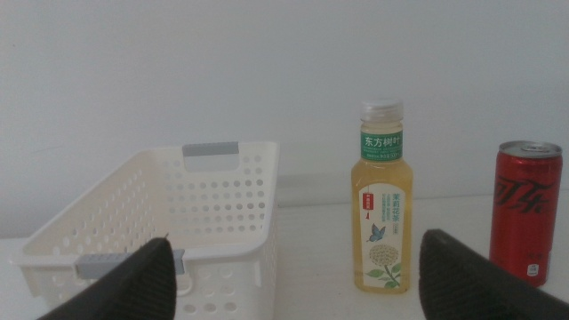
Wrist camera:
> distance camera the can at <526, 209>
About 14.8 inches
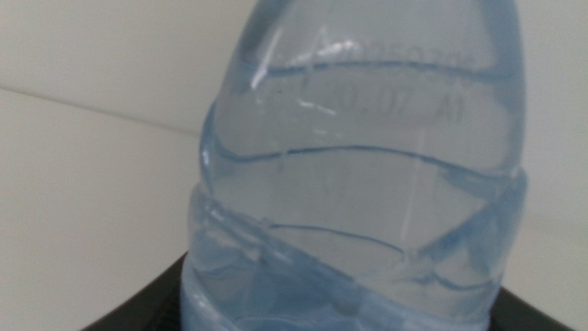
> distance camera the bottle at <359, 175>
About 12.4 inches
